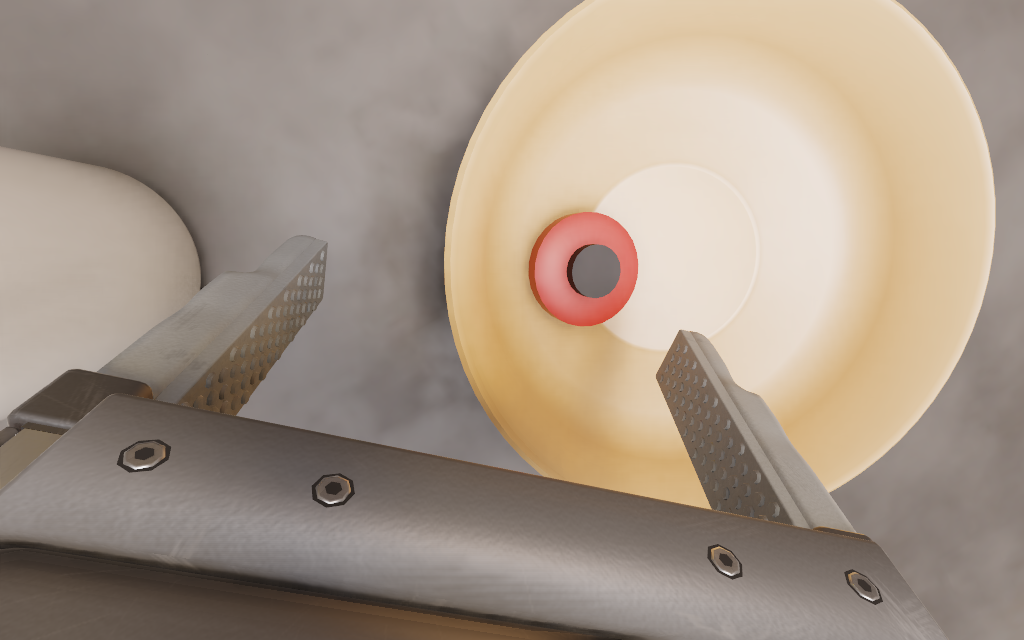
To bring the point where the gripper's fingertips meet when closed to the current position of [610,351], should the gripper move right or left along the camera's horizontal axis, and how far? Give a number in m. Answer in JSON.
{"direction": "right", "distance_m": 0.044}

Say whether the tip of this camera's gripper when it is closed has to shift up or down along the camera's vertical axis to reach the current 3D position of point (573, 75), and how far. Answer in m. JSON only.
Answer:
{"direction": "up", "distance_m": 0.078}

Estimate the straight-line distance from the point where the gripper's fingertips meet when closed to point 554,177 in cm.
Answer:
6.2

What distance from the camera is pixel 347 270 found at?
0.196 metres

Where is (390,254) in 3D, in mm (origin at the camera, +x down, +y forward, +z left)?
(-27, 196, 49)

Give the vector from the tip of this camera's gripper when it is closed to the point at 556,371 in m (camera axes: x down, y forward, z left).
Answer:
(0.023, 0.040, -0.020)

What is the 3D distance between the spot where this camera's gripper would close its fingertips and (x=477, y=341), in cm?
1.3

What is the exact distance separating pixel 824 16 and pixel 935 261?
0.305ft

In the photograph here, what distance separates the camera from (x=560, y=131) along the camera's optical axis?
17.4 cm

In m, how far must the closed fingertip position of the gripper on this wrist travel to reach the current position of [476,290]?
0.015

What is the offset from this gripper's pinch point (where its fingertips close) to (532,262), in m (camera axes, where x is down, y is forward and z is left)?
(-0.020, 0.028, -0.010)

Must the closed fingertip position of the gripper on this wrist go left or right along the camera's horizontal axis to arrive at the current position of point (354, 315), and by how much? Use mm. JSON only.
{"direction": "left", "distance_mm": 63}

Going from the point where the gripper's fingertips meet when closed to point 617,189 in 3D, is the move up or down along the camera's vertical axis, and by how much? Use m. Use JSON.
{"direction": "up", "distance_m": 0.050}

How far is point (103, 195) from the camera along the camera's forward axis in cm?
14.9

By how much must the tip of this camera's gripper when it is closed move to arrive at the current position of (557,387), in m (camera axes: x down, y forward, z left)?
(0.029, 0.039, -0.020)

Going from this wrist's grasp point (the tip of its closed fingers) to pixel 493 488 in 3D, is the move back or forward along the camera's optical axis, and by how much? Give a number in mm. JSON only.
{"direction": "back", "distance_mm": 90}

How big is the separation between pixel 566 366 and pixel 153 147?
0.585ft

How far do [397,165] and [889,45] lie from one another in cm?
16.9

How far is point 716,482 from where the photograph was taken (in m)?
0.117

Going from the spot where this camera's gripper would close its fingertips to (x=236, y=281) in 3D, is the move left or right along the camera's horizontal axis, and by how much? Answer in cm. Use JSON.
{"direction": "left", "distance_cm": 6.0}
